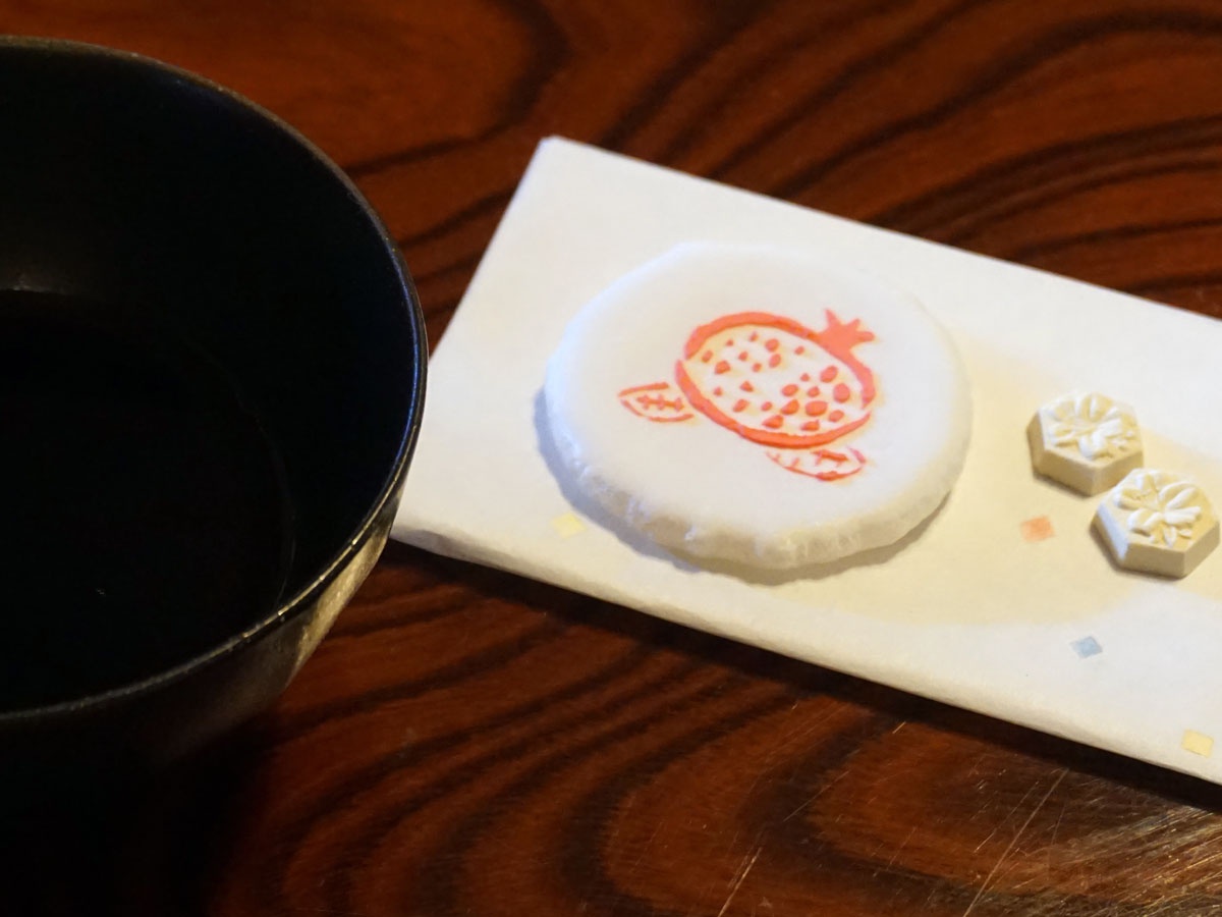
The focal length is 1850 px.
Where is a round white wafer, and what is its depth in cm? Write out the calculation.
Location: (760, 405)
Edge pixels: (548, 379), (969, 430)
Apparent size = √((969 - 548)² + (430 - 379)²) = 424 px
Physical size ≈ 7.0 cm
Depth = focal length × physical size / apparent size = 1850 × 7.0 / 424 = 30.5 cm
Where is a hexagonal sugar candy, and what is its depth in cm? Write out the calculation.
Location: (1084, 441)
Edge pixels: (1026, 434), (1141, 446)
Apparent size = √((1141 - 1026)² + (446 - 434)²) = 116 px
Physical size ≈ 1.9 cm
Depth = focal length × physical size / apparent size = 1850 × 1.9 / 116 = 30.3 cm
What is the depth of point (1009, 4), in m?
0.380
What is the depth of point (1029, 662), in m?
0.282
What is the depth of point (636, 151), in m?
0.347
